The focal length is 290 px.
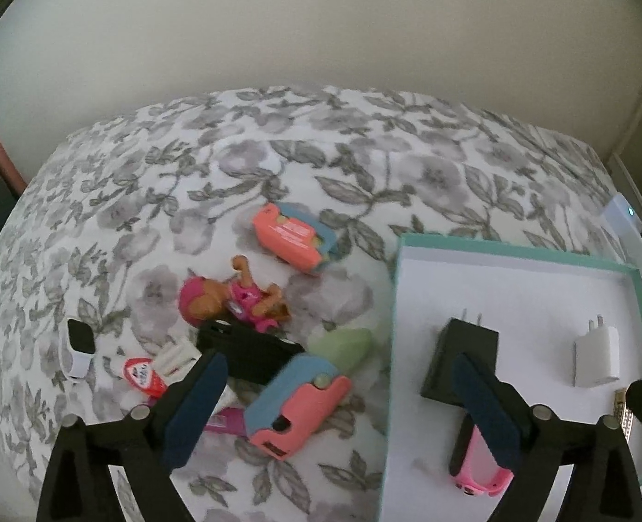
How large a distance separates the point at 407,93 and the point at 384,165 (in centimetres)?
19.5

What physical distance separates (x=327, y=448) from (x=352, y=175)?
240mm

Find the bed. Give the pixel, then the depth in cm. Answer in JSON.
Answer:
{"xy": [293, 149], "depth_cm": 28.5}

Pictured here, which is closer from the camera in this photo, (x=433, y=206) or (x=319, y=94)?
(x=433, y=206)

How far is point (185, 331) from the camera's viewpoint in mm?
206

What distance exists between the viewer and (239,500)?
0.453 feet

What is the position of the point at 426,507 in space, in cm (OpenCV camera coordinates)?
(6.6, 16.2, 12.5)

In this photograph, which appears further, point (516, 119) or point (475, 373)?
point (516, 119)

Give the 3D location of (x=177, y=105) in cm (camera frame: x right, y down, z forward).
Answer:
(-26.9, -28.7, 42.2)

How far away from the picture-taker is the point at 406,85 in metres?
0.38

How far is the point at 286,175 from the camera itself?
0.922ft

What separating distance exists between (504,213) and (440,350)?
6.77 inches

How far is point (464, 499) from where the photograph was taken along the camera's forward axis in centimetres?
12.3

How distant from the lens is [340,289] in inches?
8.43

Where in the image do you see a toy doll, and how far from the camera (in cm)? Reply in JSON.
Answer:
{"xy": [229, 300], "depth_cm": 18.8}

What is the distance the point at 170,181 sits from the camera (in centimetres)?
28.7

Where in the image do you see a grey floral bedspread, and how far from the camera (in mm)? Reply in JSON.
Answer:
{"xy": [293, 172], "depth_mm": 283}

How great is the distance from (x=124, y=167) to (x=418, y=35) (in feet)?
1.58

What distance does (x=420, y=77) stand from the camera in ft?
1.20

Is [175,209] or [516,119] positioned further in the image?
[516,119]
